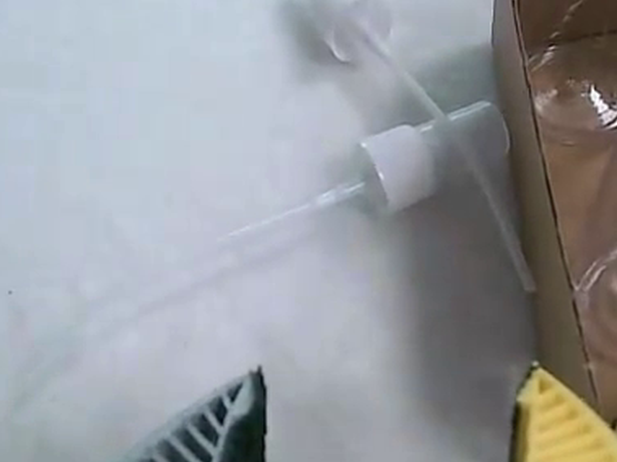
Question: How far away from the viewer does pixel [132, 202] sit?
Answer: 189 mm

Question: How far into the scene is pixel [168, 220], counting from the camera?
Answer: 186 mm

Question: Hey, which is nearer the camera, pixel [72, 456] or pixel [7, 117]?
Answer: Pixel [72, 456]

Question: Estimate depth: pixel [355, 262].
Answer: 177 mm

